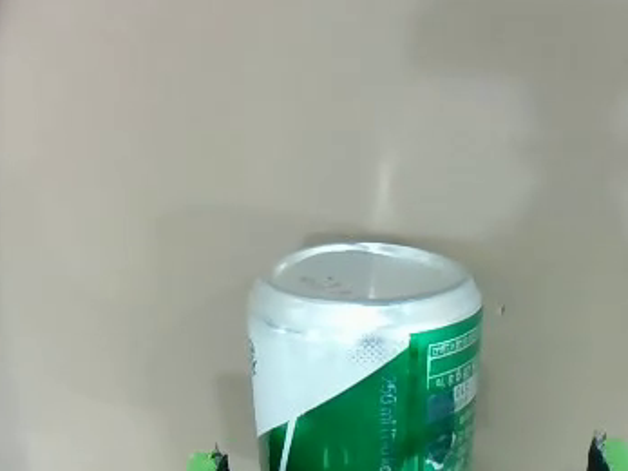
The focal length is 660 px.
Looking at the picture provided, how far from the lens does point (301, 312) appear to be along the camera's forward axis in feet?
0.459

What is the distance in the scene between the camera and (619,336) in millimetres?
164

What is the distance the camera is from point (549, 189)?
16.1cm

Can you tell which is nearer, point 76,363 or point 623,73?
point 623,73

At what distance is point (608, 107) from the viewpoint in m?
0.152

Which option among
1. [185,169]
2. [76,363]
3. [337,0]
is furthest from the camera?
[76,363]

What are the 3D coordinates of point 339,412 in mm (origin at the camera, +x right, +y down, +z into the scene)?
(5, 37, 139)

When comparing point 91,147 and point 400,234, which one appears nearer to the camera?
point 400,234

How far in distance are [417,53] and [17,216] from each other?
0.452 feet

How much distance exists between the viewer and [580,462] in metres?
0.175

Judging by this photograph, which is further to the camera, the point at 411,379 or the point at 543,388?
the point at 543,388

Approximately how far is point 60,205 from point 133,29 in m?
0.060

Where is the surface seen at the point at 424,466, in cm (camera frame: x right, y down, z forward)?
(2.4, 5.2, 14.4)

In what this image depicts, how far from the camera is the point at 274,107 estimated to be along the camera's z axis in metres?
0.176

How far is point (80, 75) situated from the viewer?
19.0cm

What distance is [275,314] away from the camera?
0.143m

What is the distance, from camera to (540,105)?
15.7cm

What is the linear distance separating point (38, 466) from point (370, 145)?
6.92 inches

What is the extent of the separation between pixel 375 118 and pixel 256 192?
1.53 inches

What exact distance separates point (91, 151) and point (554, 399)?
0.153m

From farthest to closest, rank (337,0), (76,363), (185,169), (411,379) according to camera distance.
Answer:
1. (76,363)
2. (185,169)
3. (337,0)
4. (411,379)

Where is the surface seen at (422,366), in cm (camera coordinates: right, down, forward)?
(2.3, 2.8, 13.8)

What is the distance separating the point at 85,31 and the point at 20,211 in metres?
0.063
